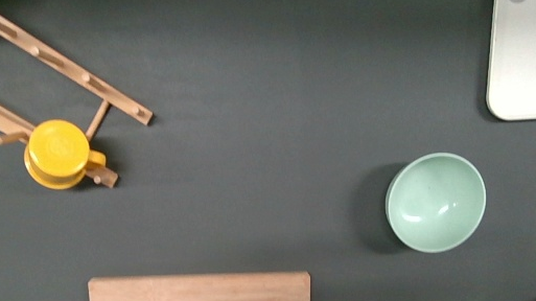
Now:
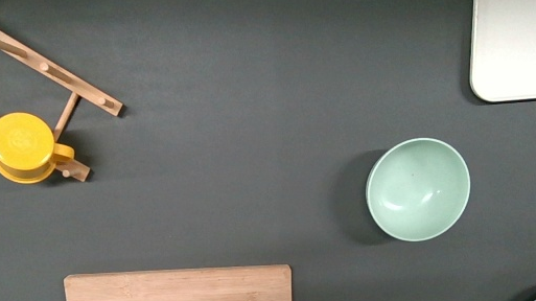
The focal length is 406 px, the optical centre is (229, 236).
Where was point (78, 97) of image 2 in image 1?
[109, 105]
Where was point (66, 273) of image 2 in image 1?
[90, 276]
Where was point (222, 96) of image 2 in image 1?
[248, 108]
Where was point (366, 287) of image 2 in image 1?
[381, 295]
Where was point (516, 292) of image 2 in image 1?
out of view
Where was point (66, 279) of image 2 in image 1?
[90, 282]
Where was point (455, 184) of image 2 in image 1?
[470, 197]
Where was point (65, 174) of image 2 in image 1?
[96, 180]
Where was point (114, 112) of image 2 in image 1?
[144, 121]
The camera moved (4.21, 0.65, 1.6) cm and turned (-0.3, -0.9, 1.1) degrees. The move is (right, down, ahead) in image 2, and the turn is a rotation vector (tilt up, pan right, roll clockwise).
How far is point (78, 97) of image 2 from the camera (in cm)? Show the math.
Match in image 1: (109, 105)
Lens distortion: small
Corrected for the turn = (109, 105) rotated by (0.3, 0.9, -1.1) degrees = (113, 106)
Shift in x = 113 − 78 = 35 px
Pixels from centre = 113 − 229 = -116 px
Depth = (focal length × move right − pixels from centre × move ahead) / shift = (406 × 4.21 − (-116) × 1.6) / 35 = (1709.26 − (-185.6)) / 35 = 1894.86 / 35 = 54.1 cm
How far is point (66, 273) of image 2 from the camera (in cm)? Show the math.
Match in image 1: (90, 276)
Lens distortion: small
Corrected for the turn = (90, 276) rotated by (0.3, 0.9, -1.1) degrees = (98, 276)
Shift in x = 98 − 66 = 32 px
Pixels from centre = 98 − 229 = -131 px
Depth = (focal length × move right − pixels from centre × move ahead) / shift = (406 × 4.21 − (-131) × 1.6) / 32 = (1709.26 − (-209.6)) / 32 = 1918.86 / 32 = 60.0 cm
